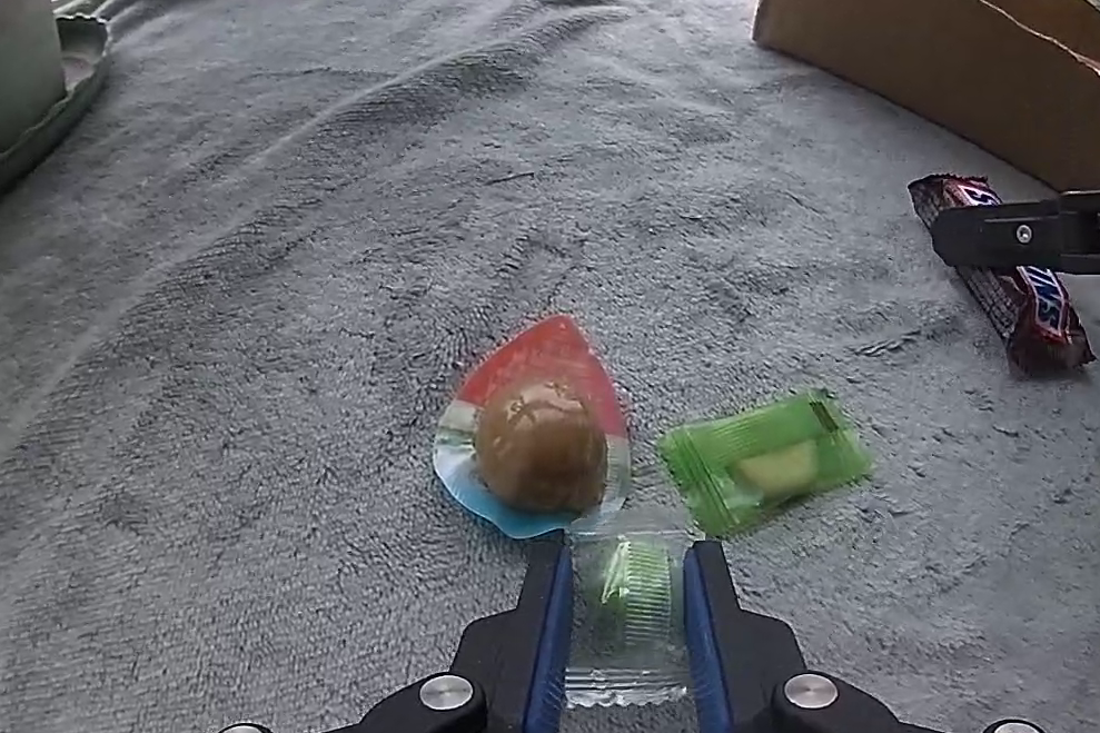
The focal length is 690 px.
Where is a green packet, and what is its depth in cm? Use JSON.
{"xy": [736, 467], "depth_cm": 14.2}
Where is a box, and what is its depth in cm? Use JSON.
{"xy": [983, 55], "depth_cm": 22.1}
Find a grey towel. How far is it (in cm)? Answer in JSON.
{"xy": [118, 497], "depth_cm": 11.5}
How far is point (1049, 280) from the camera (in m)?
0.177
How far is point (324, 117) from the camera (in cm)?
18.9
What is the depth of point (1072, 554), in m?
0.145
